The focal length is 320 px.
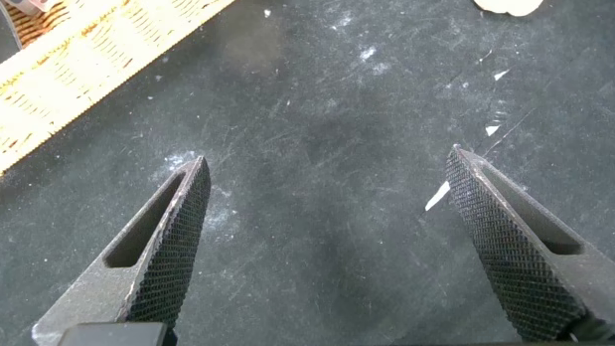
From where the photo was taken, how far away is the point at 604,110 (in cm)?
25.1

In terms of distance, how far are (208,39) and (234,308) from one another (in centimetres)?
20.7

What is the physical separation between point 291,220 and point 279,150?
53mm

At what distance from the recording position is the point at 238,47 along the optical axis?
0.839 ft

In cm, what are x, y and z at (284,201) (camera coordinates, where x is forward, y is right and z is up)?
(23.6, -1.7, -2.1)

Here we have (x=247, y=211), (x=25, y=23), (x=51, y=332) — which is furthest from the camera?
(x=25, y=23)

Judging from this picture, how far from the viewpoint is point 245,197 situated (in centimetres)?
23.7

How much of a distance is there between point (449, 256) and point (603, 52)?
210mm

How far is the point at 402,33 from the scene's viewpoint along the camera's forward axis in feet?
0.847

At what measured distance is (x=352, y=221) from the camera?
23.1 centimetres

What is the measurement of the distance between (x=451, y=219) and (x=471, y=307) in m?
0.062

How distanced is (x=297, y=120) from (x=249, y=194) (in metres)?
0.066

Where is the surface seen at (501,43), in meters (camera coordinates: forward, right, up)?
(0.259, 0.156, 0.104)

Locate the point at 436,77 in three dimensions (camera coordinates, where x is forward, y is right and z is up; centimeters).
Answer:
(25.3, 10.1, 7.5)

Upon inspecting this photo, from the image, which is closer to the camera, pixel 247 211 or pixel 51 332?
pixel 51 332

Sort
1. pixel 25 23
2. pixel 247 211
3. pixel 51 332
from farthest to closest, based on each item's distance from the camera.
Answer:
pixel 25 23 → pixel 247 211 → pixel 51 332

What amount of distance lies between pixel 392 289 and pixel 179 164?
0.591 feet

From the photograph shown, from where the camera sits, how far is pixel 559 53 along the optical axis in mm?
259

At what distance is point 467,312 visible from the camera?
8.75 inches

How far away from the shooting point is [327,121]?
24.3 centimetres

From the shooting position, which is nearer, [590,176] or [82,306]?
[82,306]

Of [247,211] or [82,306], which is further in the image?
[247,211]

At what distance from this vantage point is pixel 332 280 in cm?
22.4
